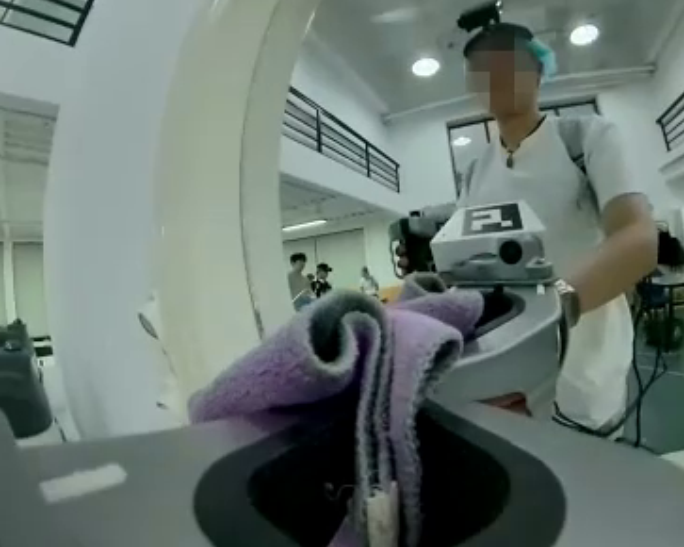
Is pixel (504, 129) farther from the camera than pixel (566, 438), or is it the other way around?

pixel (504, 129)

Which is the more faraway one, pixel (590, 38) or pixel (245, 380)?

pixel (590, 38)

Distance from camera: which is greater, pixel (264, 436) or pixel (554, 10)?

pixel (554, 10)

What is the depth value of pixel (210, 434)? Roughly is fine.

around 74 mm

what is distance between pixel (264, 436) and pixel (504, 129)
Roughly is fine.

around 671 mm

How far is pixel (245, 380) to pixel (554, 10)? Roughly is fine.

around 5733 mm

